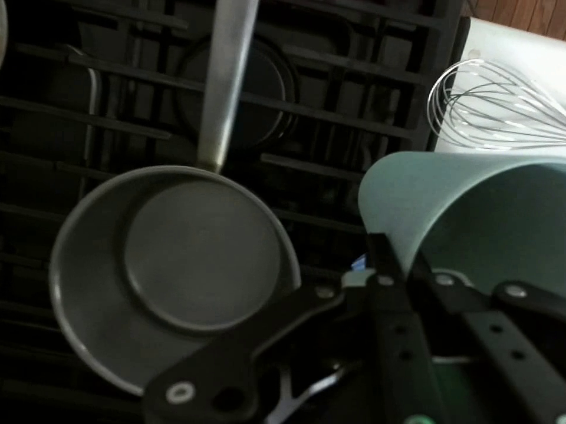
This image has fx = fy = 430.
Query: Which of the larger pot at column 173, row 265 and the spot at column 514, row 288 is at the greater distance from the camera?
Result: the larger pot at column 173, row 265
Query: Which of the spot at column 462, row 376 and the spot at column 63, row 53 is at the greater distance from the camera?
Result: the spot at column 63, row 53
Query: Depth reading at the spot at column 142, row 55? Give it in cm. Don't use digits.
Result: forty-four centimetres
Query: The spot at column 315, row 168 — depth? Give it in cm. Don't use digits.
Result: forty-two centimetres
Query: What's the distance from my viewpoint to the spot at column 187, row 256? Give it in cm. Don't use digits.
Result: forty-three centimetres
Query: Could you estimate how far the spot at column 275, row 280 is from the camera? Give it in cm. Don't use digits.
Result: forty-three centimetres
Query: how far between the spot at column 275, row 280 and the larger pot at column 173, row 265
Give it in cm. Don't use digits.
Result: ten centimetres
